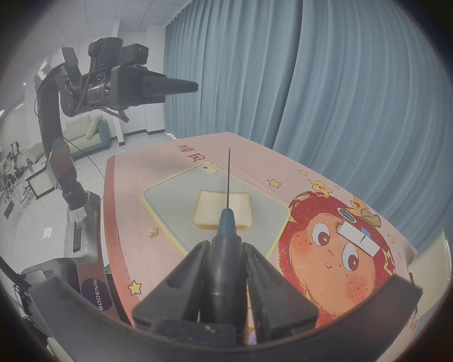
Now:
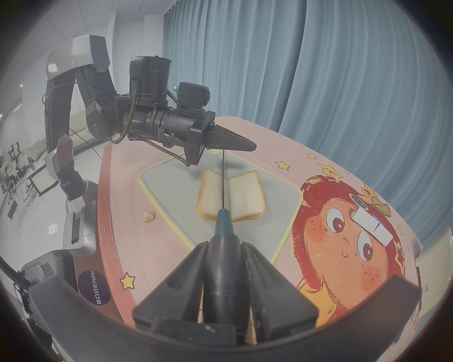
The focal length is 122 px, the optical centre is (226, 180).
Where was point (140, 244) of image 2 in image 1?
[146, 256]
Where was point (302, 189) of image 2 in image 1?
[290, 206]
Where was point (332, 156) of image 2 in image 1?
[324, 170]
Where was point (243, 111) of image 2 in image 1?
[239, 125]
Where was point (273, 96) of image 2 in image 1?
[268, 111]
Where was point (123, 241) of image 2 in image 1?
[130, 253]
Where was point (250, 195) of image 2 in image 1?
[242, 214]
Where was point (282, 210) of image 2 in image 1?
[270, 226]
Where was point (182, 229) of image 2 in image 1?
[182, 243]
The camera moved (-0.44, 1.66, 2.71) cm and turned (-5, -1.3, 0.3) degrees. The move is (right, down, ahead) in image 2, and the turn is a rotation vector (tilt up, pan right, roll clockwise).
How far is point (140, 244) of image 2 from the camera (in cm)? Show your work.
In image 1: (146, 256)
Lens distortion: too large to triangulate
Depth by eye ~ 11.9 cm
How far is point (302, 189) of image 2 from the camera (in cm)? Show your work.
In image 1: (290, 206)
Lens distortion: too large to triangulate
Depth by eye ~ 21.9 cm
